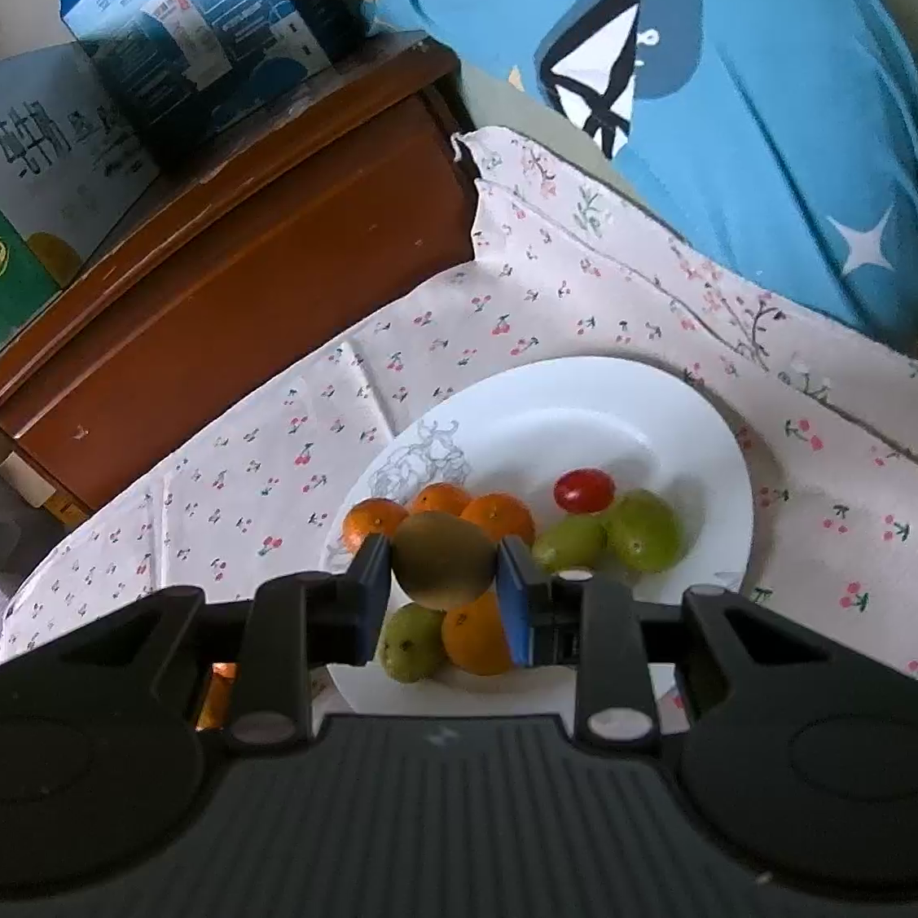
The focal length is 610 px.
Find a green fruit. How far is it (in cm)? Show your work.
Pixel: (645, 537)
Endpoints: (613, 552), (674, 512)
Size in pixels = sqrt((674 - 613)**2 + (552 - 512)**2) = 73 px
Real size ~ 2.8 cm
Depth = focal length * real size / size in pixels = 610 * 2.8 / 73 = 23.4 cm
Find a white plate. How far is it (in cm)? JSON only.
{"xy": [532, 423], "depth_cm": 31.4}
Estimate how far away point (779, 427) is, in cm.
21.9
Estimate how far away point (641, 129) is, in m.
0.20
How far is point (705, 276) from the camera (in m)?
0.21
